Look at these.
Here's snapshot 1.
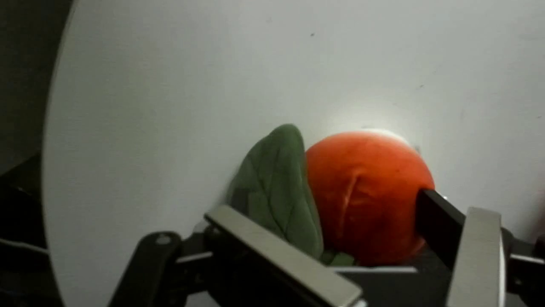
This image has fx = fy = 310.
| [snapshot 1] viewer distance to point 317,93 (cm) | 19.3 |
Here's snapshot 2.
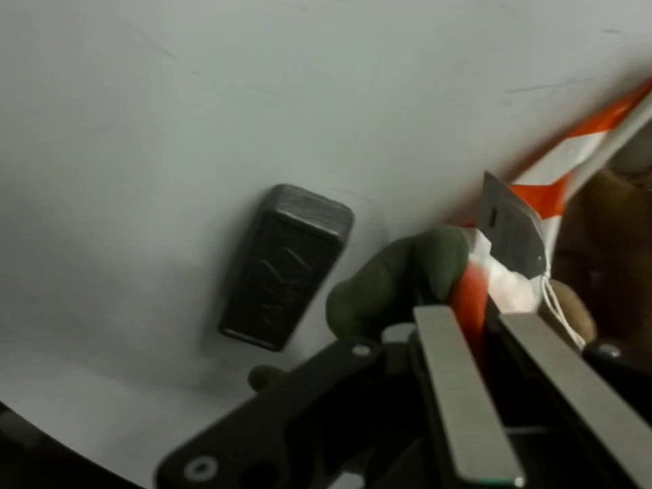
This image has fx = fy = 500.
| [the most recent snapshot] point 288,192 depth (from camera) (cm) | 28.1 |
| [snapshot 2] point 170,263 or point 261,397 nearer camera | point 261,397 |
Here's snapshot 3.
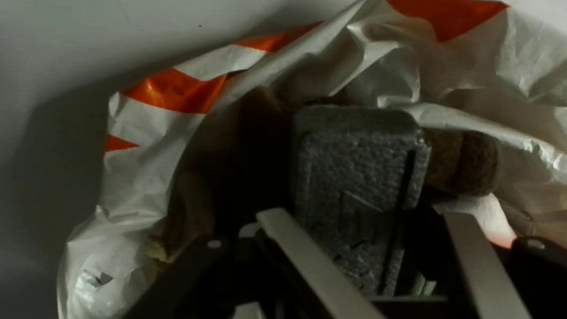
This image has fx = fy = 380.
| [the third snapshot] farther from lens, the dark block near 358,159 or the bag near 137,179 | bag |
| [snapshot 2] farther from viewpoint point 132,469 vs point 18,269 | point 132,469 |
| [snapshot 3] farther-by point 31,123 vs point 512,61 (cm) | 11.4 |
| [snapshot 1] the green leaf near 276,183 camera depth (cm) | 15.8 |
